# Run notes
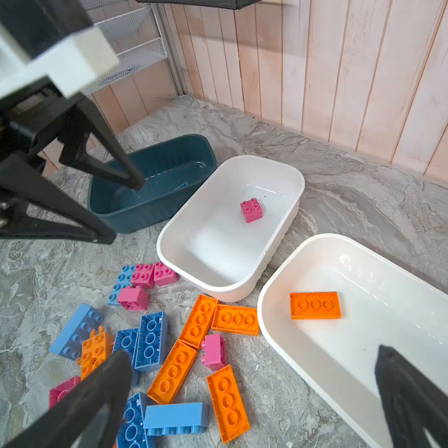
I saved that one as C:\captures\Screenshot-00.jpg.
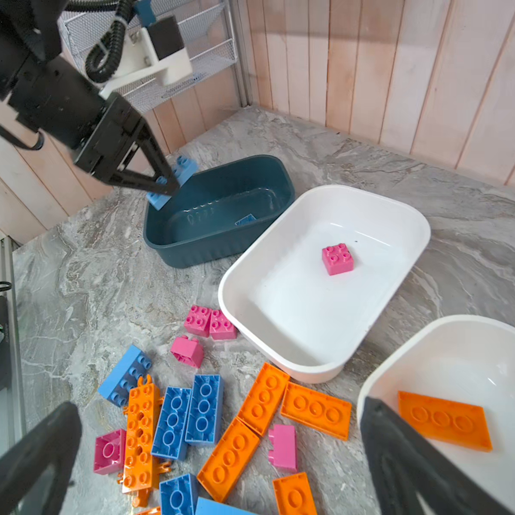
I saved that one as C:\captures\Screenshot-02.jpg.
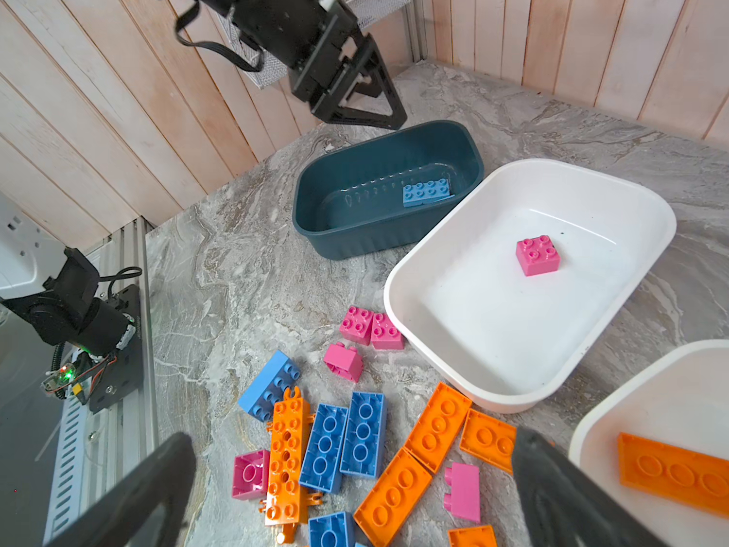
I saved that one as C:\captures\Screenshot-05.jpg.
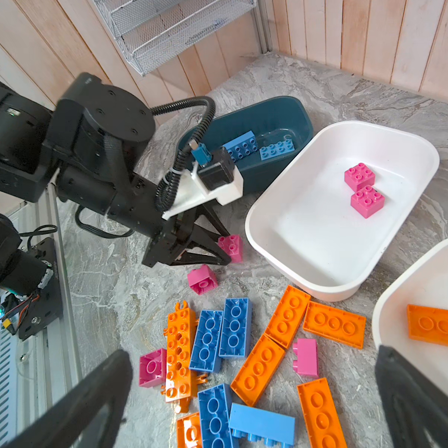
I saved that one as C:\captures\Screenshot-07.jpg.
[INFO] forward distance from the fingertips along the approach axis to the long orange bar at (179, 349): 0.150 meters.
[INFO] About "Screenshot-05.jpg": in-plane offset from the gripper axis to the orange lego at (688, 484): 0.223 meters to the right and 0.129 meters down.
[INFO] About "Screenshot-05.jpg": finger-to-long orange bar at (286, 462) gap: 0.238 meters.
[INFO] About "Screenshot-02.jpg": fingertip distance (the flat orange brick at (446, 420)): 0.273 meters.
